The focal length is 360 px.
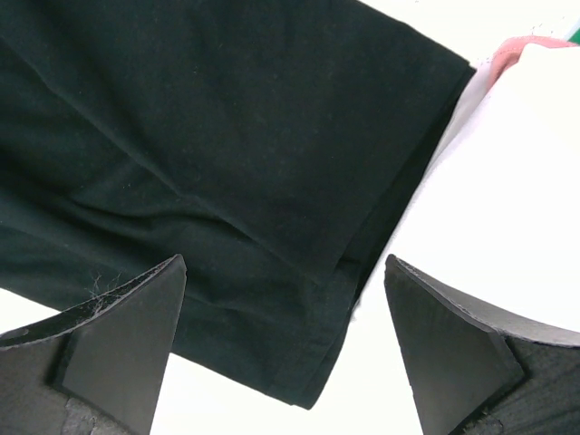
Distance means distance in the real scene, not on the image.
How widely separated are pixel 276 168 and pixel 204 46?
3.06 inches

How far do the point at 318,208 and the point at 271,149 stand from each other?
0.047 metres

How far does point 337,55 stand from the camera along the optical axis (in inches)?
7.73

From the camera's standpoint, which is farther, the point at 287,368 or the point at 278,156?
the point at 287,368

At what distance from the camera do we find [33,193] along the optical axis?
20.6cm

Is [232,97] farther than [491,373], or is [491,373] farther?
[232,97]

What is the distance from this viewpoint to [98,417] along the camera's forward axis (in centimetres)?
8.2

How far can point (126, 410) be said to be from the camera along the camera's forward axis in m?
0.095

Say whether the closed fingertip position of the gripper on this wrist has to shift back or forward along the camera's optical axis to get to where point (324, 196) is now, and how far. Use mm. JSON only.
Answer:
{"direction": "forward", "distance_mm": 72}

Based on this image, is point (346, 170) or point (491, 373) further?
point (346, 170)

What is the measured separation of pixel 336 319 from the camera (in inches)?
9.30

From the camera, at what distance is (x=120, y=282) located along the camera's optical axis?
0.234m

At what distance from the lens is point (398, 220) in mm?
226

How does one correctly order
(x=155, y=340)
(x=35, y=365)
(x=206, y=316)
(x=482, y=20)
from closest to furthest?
(x=35, y=365) → (x=155, y=340) → (x=482, y=20) → (x=206, y=316)

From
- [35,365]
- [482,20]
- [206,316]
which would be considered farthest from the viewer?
[206,316]

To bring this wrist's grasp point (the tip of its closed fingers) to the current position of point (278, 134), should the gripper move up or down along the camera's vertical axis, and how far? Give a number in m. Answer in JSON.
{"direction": "up", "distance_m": 0.070}

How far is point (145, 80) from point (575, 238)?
11.37 inches

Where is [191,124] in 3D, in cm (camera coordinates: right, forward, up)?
(-5.6, 20.5, 5.4)

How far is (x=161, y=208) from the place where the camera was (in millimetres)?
219

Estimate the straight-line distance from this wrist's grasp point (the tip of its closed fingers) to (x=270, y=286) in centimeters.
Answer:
9.1

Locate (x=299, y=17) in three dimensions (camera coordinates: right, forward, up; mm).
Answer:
(6, 191, 109)

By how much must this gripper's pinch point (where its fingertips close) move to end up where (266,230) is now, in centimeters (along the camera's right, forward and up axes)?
(-1.2, 7.6, 1.3)

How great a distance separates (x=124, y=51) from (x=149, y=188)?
7.7cm

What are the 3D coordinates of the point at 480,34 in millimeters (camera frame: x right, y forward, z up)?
(109, 199, 104)

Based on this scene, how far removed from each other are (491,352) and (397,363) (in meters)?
0.212

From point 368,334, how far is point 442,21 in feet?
0.673

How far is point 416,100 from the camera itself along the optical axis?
0.660ft
